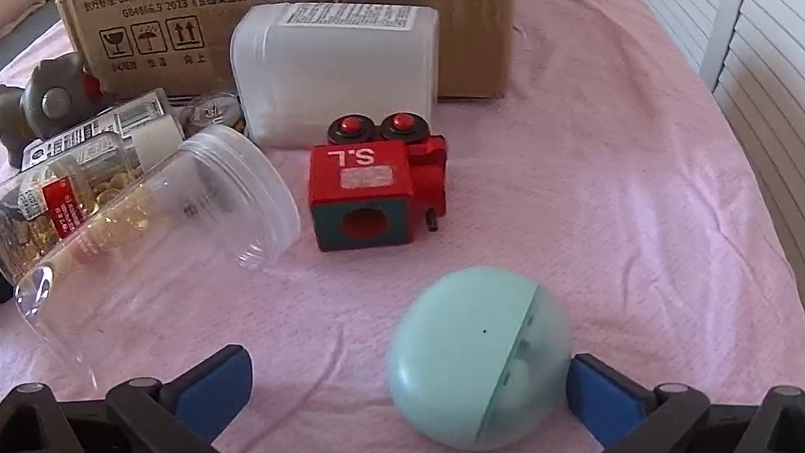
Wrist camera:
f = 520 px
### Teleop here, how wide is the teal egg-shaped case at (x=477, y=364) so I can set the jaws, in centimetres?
Approx. 5 centimetres.

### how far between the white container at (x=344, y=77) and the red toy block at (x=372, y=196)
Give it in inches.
Approx. 2 inches.

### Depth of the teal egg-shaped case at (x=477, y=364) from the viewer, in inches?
Approx. 5 inches.

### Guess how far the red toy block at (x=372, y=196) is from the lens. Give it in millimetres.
Approx. 176 millimetres.

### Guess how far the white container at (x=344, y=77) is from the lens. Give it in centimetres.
Approx. 20 centimetres.

